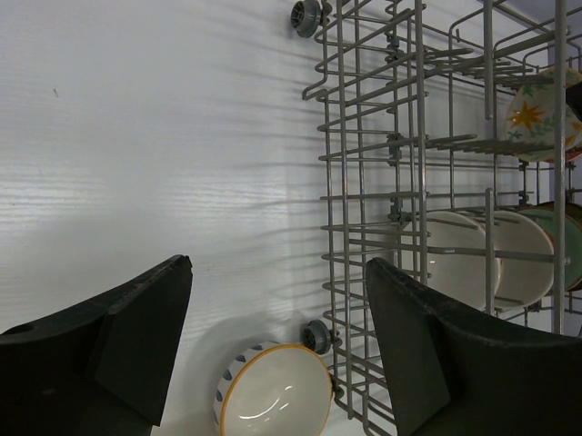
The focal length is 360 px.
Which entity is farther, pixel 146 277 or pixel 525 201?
pixel 525 201

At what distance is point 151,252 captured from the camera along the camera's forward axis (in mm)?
299

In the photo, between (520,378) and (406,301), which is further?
(406,301)

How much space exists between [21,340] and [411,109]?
0.456 m

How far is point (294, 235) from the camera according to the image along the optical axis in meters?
0.374

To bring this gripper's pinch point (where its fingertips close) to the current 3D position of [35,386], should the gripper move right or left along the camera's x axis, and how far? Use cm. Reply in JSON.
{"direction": "left", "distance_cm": 3.8}

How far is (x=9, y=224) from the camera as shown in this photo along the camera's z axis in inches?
9.81

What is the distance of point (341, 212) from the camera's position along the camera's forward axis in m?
0.405

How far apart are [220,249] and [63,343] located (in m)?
0.266

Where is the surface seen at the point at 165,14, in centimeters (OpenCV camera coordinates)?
(-11.1, -18.0, 30.4)

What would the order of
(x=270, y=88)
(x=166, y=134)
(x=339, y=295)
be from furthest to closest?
(x=339, y=295)
(x=270, y=88)
(x=166, y=134)

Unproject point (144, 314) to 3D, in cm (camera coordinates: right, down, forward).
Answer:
(-4.3, 2.6, 10.1)

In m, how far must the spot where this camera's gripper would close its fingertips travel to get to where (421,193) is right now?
0.141

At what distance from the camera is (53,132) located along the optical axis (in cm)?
26.2

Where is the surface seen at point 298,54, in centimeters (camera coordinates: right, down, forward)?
(0.5, -17.8, 37.5)

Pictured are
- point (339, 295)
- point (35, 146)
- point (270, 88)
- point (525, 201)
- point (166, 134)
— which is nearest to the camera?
point (35, 146)

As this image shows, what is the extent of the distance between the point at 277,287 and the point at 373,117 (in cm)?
23.3

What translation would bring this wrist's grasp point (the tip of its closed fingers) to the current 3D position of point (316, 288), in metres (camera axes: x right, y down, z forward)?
(0.030, 0.055, 0.240)

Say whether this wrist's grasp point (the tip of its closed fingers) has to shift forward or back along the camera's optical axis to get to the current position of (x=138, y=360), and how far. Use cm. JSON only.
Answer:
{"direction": "back", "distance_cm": 5.1}

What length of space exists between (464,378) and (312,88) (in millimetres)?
358

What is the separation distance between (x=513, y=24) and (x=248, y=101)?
0.545 metres

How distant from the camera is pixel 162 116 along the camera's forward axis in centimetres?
30.3

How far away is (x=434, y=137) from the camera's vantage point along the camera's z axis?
48.6 cm

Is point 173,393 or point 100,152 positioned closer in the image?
point 100,152

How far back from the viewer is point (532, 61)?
2.026 ft

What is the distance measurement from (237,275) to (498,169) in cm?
45.2

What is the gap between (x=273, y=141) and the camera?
0.360 meters
